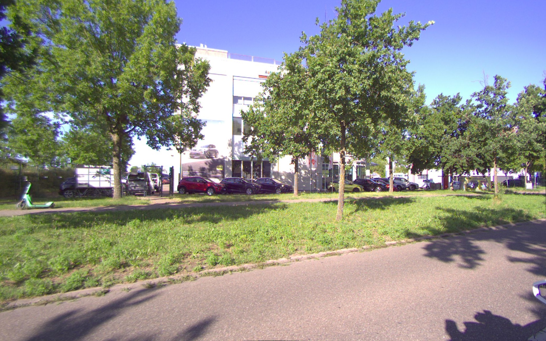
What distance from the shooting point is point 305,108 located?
10.1 metres

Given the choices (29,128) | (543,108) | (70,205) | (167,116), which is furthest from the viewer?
(543,108)

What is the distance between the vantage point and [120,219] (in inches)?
358

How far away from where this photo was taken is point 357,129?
10.3 m

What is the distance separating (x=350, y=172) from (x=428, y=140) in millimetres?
11896

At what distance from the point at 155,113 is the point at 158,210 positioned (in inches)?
267

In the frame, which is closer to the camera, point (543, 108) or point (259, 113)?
point (259, 113)

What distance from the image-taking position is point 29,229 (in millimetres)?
7279

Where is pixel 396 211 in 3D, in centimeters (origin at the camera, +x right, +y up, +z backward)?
(494, -152, -1138)

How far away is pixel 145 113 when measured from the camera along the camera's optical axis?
16.4 meters

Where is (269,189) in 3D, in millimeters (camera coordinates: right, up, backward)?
(-528, -1526, -26951)

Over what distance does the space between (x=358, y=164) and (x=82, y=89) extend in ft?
132

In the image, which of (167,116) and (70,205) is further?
(167,116)

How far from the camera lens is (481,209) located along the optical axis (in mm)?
12396

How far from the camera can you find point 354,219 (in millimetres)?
10114

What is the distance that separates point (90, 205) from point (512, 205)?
20660mm

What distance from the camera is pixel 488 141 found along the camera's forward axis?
49.8ft

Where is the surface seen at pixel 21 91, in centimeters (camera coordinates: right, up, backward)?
(-1073, 328, -1182)

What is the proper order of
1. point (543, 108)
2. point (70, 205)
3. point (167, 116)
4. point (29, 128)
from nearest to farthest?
1. point (70, 205)
2. point (167, 116)
3. point (29, 128)
4. point (543, 108)

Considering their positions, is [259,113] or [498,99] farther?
[259,113]

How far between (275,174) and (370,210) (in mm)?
18735

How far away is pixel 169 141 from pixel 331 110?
12.7 meters

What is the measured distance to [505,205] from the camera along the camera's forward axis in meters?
14.1
